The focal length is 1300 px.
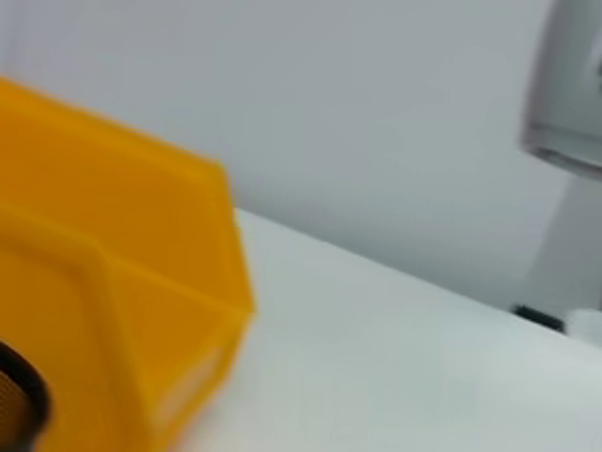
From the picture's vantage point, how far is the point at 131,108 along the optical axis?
3.045ft

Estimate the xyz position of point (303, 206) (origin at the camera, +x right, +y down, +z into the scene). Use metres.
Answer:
(0.001, -0.014, 0.923)

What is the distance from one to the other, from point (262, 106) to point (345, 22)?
3.15 inches

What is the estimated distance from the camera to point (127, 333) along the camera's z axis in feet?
1.584

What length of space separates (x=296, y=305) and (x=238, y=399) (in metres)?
0.145

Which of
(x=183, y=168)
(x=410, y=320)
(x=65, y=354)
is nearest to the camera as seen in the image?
(x=65, y=354)

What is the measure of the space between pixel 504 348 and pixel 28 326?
407mm

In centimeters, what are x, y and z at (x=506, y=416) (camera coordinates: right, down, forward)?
(11.4, 10.6, 73.0)

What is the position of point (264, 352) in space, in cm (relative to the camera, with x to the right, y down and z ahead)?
(-2.0, 6.9, 70.9)

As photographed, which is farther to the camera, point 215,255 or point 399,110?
point 399,110

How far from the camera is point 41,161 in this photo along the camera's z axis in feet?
1.989

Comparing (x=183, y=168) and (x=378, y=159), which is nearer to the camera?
(x=183, y=168)

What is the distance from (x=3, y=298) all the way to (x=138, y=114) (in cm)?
45.3

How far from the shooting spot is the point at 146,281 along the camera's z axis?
23.82 inches

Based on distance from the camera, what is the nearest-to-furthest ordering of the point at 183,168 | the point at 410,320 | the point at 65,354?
1. the point at 65,354
2. the point at 183,168
3. the point at 410,320

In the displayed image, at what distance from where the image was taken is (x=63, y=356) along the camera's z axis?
49.0 cm

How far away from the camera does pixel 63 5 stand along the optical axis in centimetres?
91.6

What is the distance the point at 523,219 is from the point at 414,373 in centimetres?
19.4

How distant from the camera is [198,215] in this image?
0.594 metres

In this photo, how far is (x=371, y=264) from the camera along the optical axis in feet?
2.916

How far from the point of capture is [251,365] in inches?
27.16

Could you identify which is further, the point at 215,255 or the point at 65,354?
the point at 215,255

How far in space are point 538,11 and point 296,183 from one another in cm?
19.4
